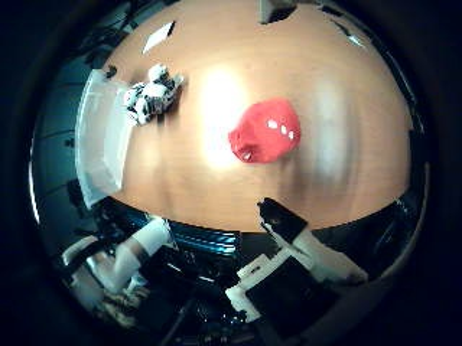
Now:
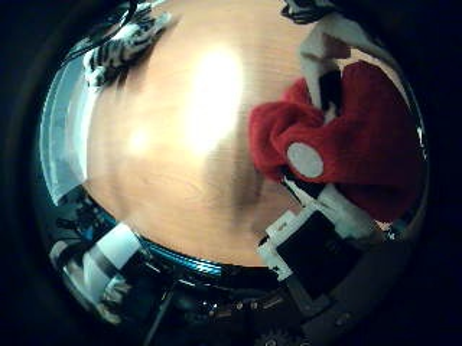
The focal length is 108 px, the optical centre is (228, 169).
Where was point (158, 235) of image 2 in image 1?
[189, 216]
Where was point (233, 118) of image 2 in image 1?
[227, 143]
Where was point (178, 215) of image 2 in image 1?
[204, 195]
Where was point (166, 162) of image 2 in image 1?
[198, 165]
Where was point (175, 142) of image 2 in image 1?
[202, 155]
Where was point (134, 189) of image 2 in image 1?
[176, 184]
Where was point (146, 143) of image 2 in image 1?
[186, 157]
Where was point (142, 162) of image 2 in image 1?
[183, 167]
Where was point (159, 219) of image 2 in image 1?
[192, 201]
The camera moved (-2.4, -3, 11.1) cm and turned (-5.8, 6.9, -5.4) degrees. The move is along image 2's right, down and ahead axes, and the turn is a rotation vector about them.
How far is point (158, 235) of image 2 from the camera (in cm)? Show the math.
Same point in image 1: (189, 216)
Lens distortion: too large to triangulate
Estimated depth: about 14.7 cm
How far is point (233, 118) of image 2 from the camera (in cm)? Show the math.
Same point in image 1: (227, 143)
Lens distortion: small
Without the rotation = (227, 143) rotated by (5.8, -6.9, 5.4) degrees = (217, 130)
Disparity in x = 217 - 233 = -16 px
Pixels from centre = 217 - 228 = -11 px
Depth = (focal length * move right - pixels from centre * move ahead) / disparity = (108 * (-2.4) - (-11) * 11.1) / (-16) = (-259.2 - (-122.1)) / (-16) = -137.1 / (-16) = 8.6 cm
